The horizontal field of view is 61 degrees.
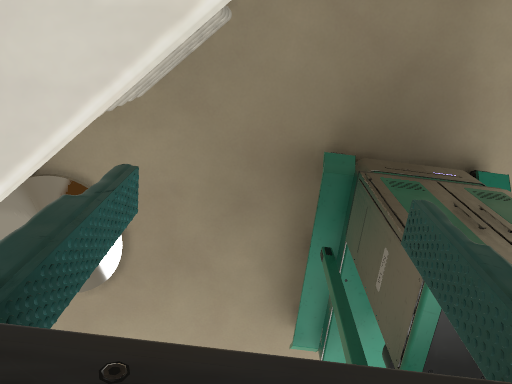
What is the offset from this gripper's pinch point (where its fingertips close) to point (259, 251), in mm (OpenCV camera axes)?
(4, 197, 1271)

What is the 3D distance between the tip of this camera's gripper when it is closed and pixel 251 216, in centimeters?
122.9

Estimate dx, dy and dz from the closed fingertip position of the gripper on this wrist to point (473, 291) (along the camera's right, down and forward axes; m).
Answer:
(0.062, 0.026, -0.068)

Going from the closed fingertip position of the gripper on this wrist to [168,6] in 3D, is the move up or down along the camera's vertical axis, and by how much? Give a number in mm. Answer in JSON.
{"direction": "up", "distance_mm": 177}

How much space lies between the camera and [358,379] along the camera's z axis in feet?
0.241

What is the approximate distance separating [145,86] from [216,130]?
28.7cm

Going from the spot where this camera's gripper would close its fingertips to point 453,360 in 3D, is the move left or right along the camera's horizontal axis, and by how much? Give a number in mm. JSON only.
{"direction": "right", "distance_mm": 293}

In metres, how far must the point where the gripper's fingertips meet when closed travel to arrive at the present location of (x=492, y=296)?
0.103

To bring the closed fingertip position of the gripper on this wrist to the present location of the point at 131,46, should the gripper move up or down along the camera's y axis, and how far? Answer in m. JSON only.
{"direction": "up", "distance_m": 0.145}

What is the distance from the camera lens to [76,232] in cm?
13.8

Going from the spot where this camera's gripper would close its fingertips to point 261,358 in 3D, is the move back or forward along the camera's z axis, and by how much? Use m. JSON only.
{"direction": "back", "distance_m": 0.133}

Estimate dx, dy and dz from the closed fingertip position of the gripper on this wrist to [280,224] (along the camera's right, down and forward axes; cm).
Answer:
(7.3, 10.2, 123.4)

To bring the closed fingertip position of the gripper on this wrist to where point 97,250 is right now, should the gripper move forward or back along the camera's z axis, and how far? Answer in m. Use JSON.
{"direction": "back", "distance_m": 0.050}

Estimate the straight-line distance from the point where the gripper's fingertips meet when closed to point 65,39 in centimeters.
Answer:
31.5

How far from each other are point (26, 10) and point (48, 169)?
1101 mm

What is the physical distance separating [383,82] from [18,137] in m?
1.070

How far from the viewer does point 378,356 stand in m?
1.341

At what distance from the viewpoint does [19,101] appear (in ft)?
1.417

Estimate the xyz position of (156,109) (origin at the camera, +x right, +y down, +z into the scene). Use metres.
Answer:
(-0.304, -0.252, 1.323)

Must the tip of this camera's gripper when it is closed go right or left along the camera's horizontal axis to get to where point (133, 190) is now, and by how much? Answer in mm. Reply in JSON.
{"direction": "left", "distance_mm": 63}
